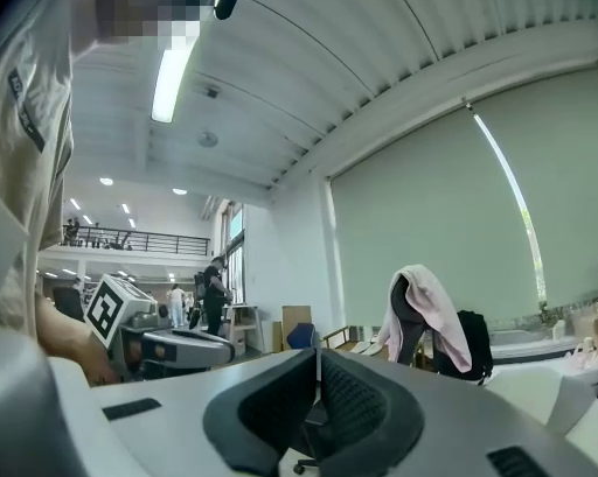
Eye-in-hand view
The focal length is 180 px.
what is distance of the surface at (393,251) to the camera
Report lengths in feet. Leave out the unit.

4.9

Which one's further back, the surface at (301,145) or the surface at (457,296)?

surface at (301,145)

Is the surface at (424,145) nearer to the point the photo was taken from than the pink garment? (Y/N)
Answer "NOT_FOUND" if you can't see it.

N

